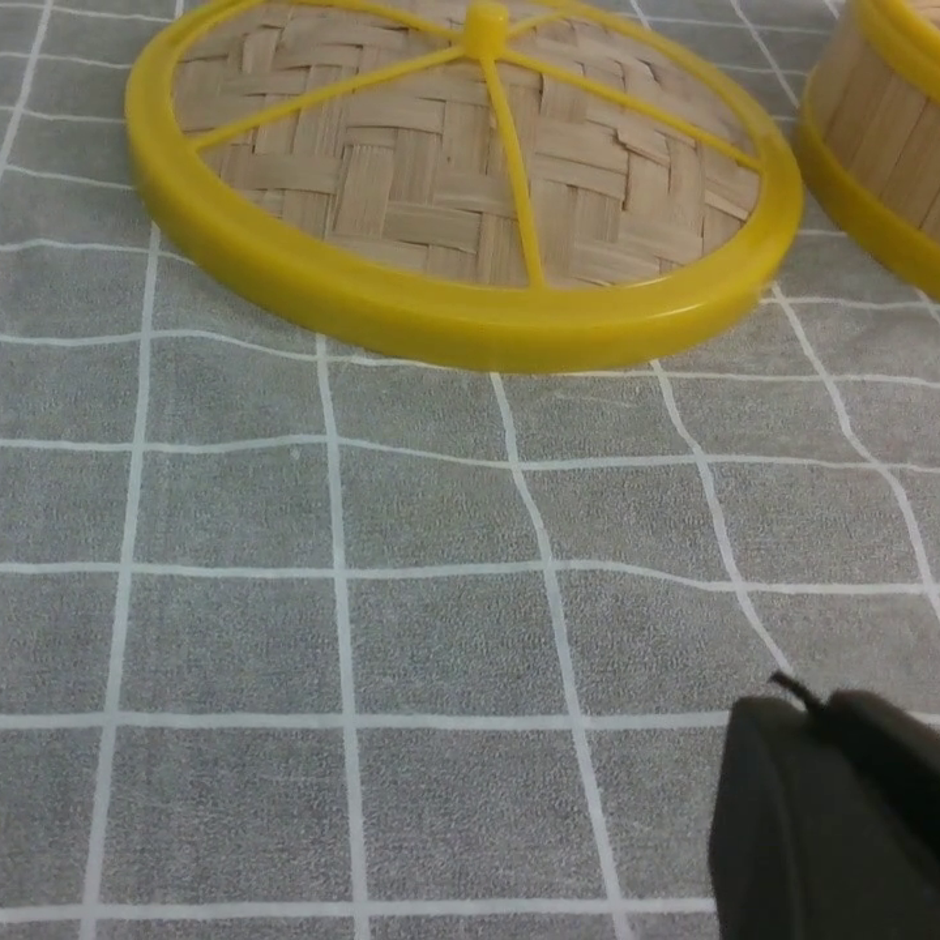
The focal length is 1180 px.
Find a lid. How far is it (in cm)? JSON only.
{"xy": [488, 145], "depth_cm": 34.3}
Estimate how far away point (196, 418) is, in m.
0.292
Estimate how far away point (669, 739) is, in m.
0.241
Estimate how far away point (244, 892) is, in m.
0.208
